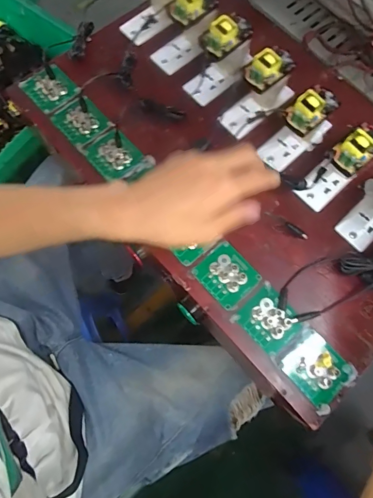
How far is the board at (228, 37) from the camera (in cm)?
48.8
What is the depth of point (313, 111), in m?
0.447
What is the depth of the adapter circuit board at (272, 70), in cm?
47.4
